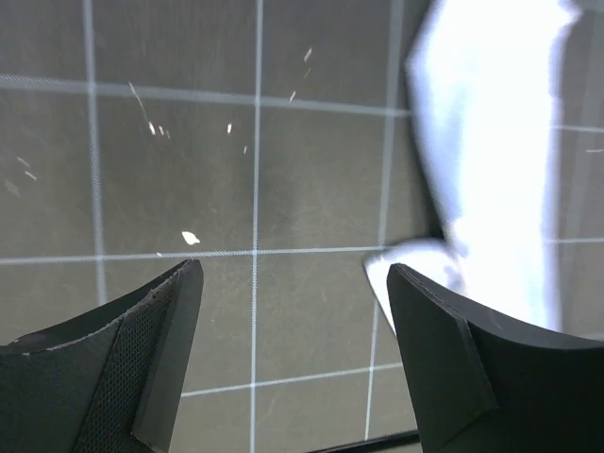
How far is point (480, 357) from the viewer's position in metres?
0.07

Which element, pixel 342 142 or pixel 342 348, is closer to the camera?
pixel 342 142

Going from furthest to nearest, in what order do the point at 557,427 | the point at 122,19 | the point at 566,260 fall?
the point at 566,260
the point at 122,19
the point at 557,427

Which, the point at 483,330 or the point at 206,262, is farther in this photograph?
the point at 206,262

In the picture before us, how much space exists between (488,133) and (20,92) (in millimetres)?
334

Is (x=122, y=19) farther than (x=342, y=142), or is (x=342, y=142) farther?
(x=342, y=142)

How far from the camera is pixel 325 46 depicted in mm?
266

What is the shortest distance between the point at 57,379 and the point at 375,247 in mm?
264

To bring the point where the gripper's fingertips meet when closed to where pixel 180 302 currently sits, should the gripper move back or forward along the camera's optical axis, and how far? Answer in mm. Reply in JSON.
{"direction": "back", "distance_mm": 27}

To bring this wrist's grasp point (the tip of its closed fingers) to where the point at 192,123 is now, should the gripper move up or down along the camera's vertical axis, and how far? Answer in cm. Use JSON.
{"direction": "up", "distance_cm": 8.9}

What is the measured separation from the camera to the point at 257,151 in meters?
0.26

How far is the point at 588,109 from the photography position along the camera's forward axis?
347 millimetres

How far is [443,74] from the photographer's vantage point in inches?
11.47

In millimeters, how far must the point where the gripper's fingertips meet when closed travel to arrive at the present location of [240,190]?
131

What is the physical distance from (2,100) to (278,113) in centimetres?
16.7

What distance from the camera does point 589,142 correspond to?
35.4cm

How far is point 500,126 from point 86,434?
1.120 ft

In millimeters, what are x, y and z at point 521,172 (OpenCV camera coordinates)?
(191, -49, 321)

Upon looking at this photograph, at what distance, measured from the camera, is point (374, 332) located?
31.9 centimetres

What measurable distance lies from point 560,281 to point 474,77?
22.9 centimetres

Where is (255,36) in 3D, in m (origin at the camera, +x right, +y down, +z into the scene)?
(-0.032, -0.131, 0.251)

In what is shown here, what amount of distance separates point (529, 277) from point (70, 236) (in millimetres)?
360

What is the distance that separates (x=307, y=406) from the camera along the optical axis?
311 mm

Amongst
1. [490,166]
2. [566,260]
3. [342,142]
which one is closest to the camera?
[342,142]

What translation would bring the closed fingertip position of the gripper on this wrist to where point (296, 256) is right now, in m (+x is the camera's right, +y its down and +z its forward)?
(-0.001, 0.003, 0.136)

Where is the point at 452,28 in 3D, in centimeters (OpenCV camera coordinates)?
(11.8, -15.7, 28.9)

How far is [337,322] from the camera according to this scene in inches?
12.05
